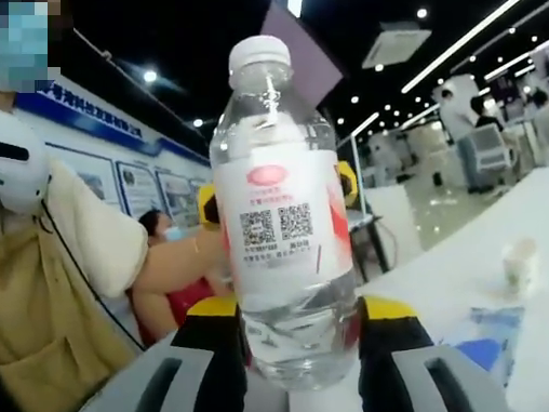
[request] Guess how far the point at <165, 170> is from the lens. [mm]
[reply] ~2796 millimetres
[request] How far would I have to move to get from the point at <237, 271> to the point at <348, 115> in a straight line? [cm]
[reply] ~519.1 centimetres
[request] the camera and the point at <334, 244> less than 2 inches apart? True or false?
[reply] False
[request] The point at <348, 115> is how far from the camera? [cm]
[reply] ~458.5 centimetres
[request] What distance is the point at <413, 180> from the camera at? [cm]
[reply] ~426.8 centimetres
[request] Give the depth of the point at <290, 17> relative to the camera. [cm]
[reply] ~47.0 centimetres
